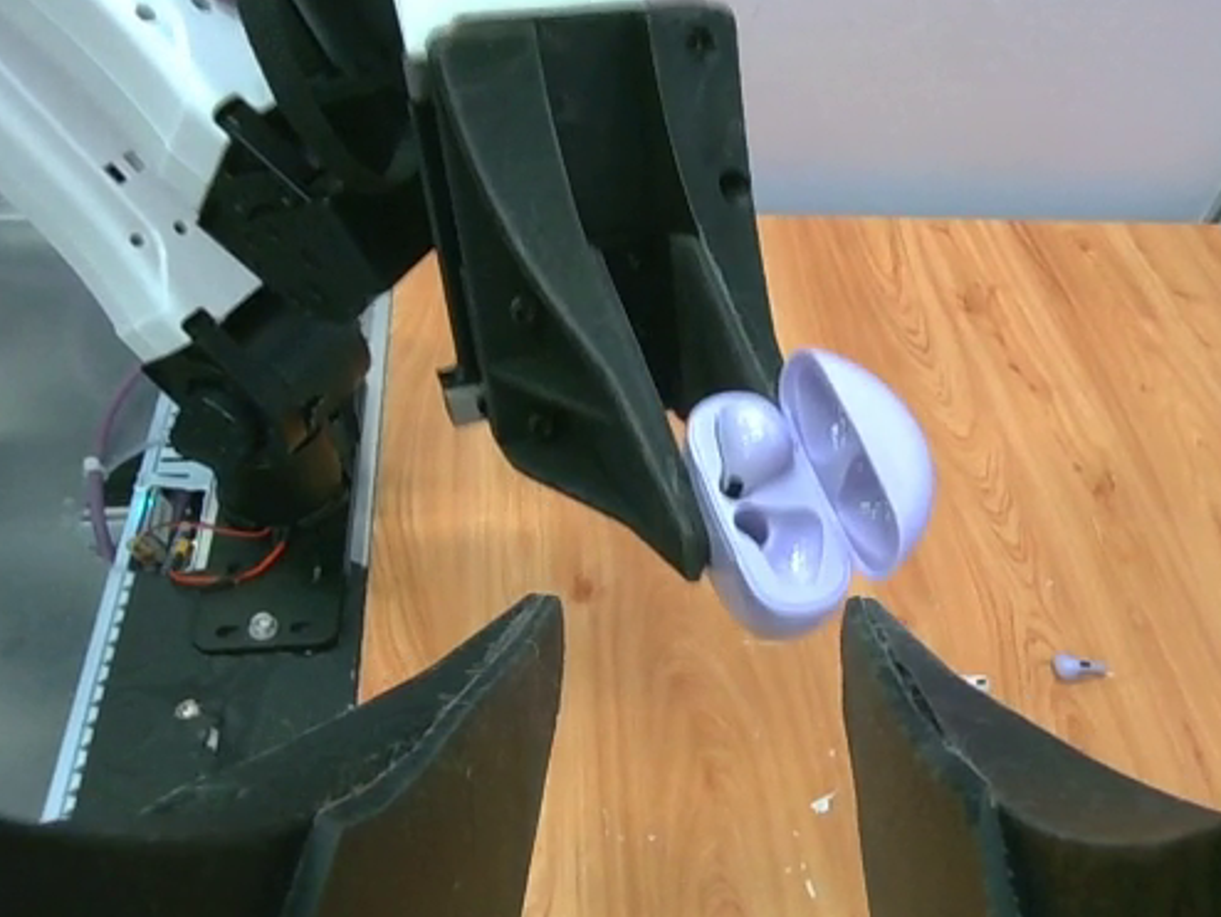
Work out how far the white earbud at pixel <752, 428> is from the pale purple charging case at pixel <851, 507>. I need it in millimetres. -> Roughly 24 millimetres.
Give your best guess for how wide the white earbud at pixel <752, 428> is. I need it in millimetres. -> Roughly 14 millimetres.
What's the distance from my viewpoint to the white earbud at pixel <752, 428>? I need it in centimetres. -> Roughly 18.2 centimetres.
